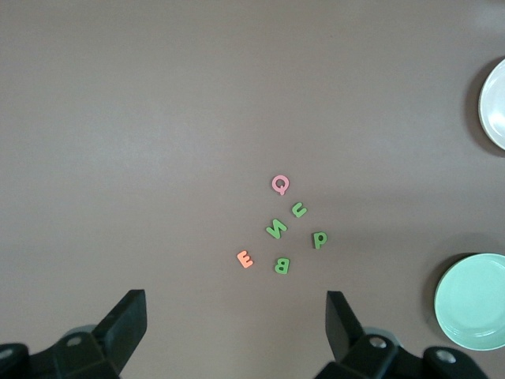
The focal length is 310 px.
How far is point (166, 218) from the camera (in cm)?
61.1
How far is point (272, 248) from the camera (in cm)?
61.7
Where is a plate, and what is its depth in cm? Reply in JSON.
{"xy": [470, 290], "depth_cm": 62.1}
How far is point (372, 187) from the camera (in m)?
0.609
